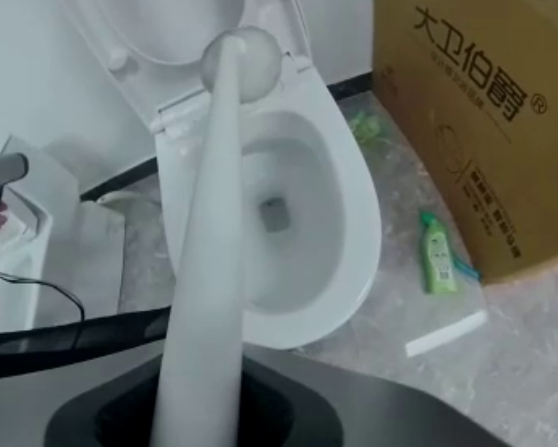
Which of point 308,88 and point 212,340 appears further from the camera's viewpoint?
point 308,88

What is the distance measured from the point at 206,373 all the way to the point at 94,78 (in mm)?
875

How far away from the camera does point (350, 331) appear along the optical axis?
2.245 feet

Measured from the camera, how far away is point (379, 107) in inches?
36.46

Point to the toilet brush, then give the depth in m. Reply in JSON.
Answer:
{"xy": [211, 234], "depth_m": 0.091}

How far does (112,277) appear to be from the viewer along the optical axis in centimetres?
79.4

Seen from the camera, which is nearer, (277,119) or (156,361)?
(156,361)

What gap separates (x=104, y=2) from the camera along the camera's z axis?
9.55 inches

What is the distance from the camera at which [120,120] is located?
0.72 meters

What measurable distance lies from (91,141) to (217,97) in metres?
0.93

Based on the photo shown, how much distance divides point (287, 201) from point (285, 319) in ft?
1.28

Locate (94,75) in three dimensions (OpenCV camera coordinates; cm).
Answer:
(-53.8, -47.0, 53.5)

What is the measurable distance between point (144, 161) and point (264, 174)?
25.64 inches

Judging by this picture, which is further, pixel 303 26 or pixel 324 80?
pixel 324 80

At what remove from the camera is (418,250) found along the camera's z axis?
73.1 cm

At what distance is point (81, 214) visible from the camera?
2.282ft

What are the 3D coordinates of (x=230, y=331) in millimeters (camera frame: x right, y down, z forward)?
(-14, 34, 73)

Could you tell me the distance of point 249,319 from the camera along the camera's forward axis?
1.066ft
